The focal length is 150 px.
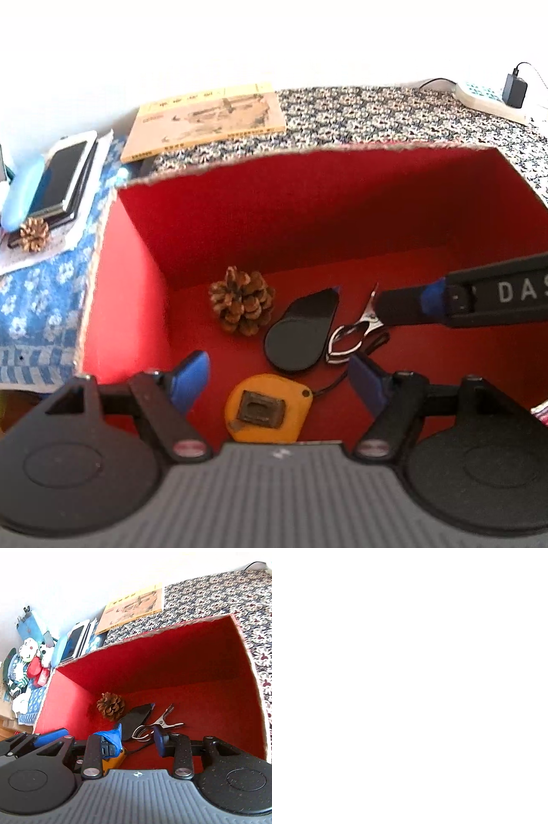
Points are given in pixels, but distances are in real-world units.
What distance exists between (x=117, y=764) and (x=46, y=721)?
0.138m

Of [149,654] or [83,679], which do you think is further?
[83,679]

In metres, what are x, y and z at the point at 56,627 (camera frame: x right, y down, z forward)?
(-0.421, -0.319, 0.703)

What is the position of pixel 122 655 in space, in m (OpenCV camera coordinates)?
(-0.018, -0.044, 0.208)

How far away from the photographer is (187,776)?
52 millimetres

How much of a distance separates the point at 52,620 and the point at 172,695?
727mm

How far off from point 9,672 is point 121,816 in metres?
0.938

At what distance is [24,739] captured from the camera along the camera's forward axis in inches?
6.45

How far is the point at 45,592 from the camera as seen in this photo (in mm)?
511

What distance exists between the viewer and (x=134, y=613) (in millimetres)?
429

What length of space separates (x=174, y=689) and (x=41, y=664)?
1.900 feet

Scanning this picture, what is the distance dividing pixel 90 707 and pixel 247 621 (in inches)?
14.84

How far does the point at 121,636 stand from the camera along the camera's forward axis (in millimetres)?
421

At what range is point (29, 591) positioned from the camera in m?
0.498

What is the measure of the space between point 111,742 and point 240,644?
12.9 cm

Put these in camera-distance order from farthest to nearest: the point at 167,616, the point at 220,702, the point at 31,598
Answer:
the point at 31,598 → the point at 167,616 → the point at 220,702

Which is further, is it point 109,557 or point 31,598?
point 31,598

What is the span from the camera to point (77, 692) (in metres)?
0.298

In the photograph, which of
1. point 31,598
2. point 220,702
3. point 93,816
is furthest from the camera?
point 31,598

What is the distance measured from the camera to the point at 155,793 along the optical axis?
45mm

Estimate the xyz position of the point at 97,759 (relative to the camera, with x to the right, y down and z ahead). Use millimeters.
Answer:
(-17, 32, 64)

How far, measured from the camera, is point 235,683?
7.90 inches

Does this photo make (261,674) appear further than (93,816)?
Yes
